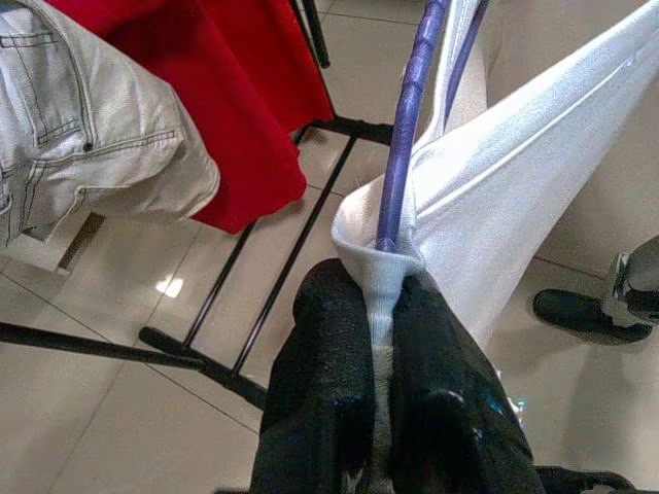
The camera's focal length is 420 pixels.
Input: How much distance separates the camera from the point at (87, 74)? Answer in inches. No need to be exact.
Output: Around 14 inches.
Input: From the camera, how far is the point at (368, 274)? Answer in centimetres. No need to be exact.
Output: Around 7 centimetres.
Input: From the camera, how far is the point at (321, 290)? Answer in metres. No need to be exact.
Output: Around 0.07 metres.
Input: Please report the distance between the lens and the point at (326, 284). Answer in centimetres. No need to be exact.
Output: Around 7 centimetres.
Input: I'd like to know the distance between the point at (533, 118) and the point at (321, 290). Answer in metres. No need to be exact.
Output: Around 0.07 metres.
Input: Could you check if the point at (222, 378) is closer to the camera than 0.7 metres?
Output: No.
